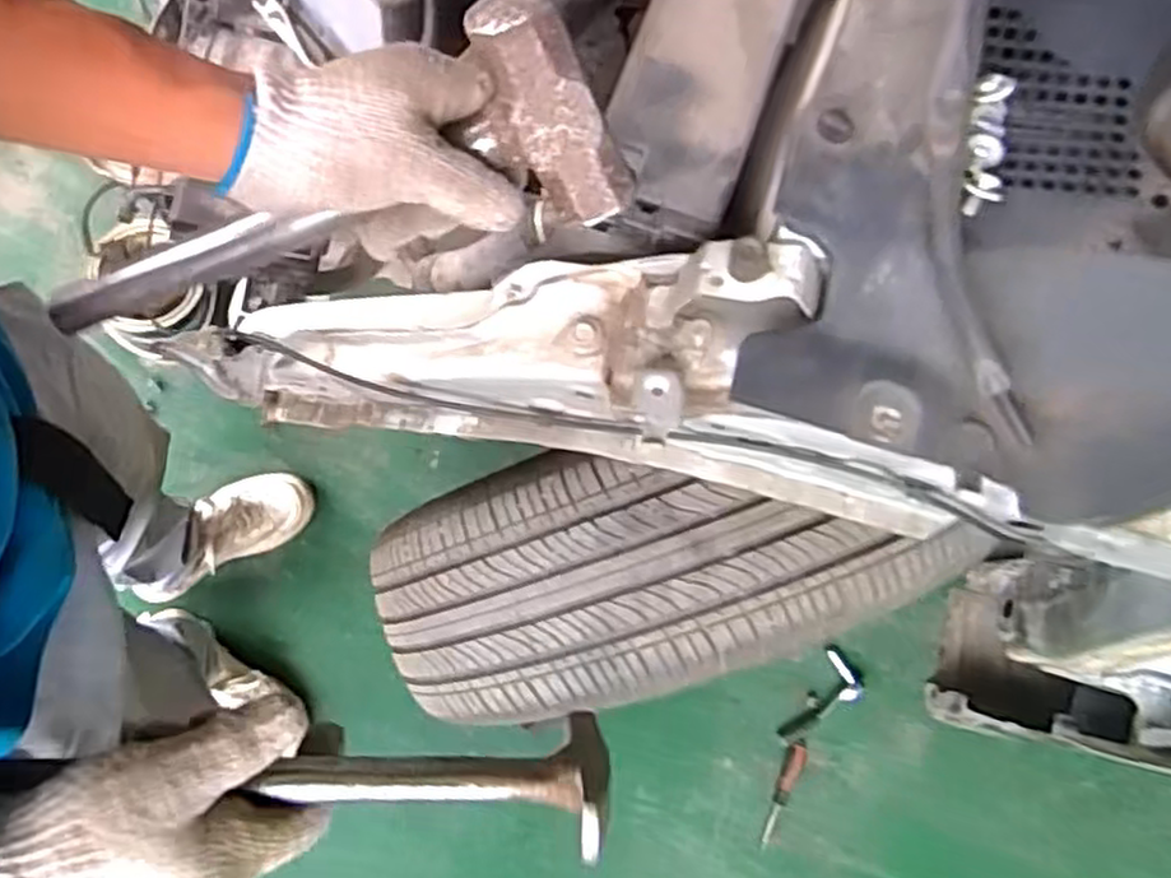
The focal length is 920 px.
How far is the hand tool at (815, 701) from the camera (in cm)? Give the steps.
Edges: (842, 648), (786, 743)
True size parallel to the image plane ~ 15.5 cm
Apparent size = sqrt((842 - 786)**2 + (743 - 648)**2) = 110 px
Depth = focal length * true size / apparent size = 920 * 15.5 / 110 = 129.6 cm
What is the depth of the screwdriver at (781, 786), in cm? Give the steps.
Edges: (799, 739), (767, 844)
True size parallel to the image plane ~ 15.2 cm
Apparent size = sqrt((799 - 767)**2 + (844 - 739)**2) = 110 px
Depth = focal length * true size / apparent size = 920 * 15.2 / 110 = 127.1 cm
